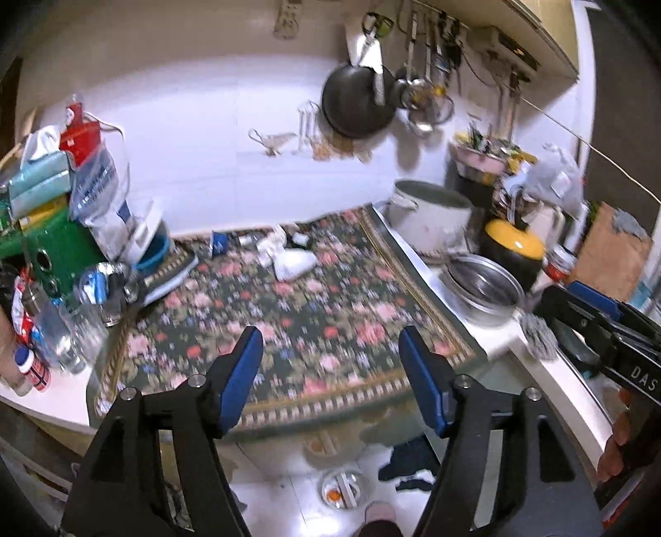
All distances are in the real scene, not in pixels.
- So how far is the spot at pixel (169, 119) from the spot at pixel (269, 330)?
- 576 millimeters
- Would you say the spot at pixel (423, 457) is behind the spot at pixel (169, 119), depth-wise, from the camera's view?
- yes
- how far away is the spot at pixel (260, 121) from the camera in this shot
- 561 millimeters
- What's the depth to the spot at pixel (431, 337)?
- 467 millimeters
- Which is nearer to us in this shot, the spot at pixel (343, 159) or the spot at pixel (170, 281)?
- the spot at pixel (170, 281)
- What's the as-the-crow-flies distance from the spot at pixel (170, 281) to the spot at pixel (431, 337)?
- 594 millimeters
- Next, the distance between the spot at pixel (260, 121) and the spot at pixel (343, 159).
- 265 millimeters
